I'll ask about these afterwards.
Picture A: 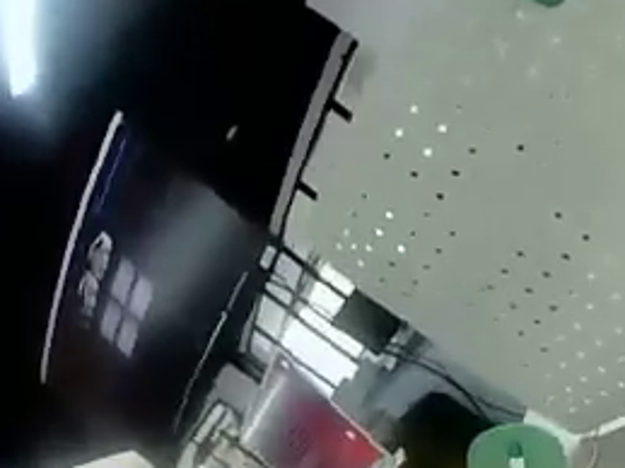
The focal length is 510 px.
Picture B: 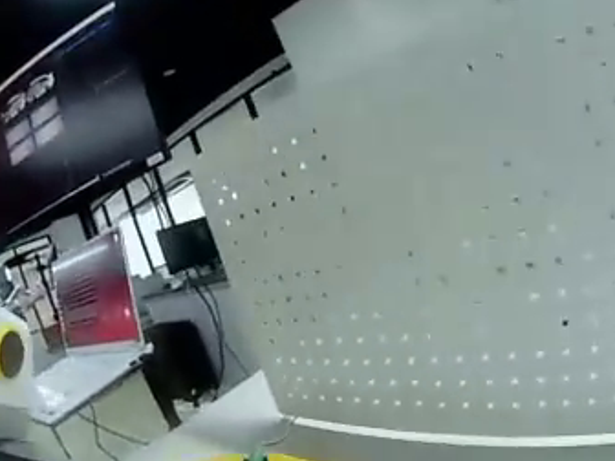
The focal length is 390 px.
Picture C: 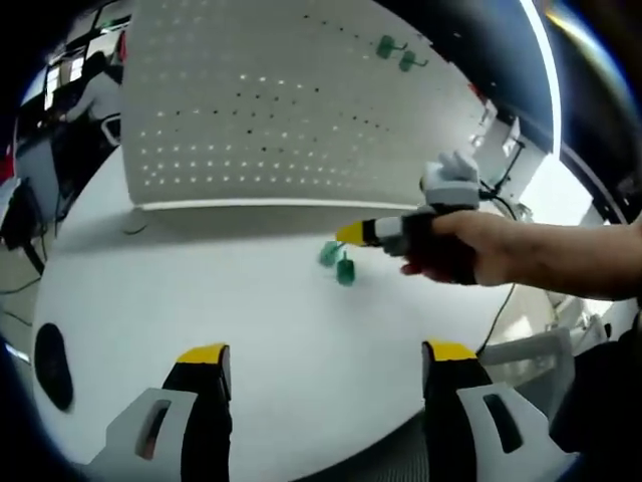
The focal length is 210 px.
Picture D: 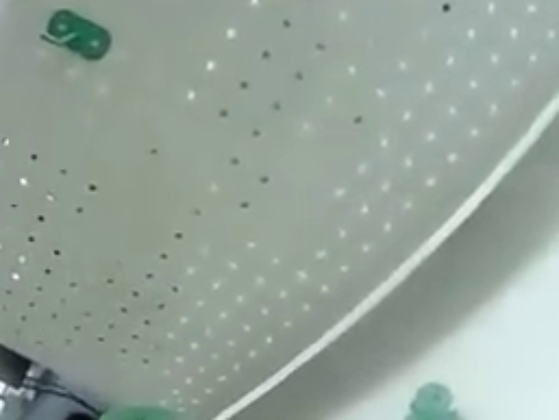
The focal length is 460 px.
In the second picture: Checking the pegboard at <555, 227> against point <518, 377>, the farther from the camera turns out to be point <518, 377>.
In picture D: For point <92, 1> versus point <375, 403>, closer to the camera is point <92, 1>.
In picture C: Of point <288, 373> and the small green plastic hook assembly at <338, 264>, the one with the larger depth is the small green plastic hook assembly at <338, 264>.
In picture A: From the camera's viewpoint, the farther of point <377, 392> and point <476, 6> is point <377, 392>.
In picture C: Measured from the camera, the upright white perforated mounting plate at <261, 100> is two hundred twenty-five millimetres away.
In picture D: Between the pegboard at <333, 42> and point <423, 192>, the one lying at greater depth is point <423, 192>.
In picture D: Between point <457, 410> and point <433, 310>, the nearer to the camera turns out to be point <457, 410>.
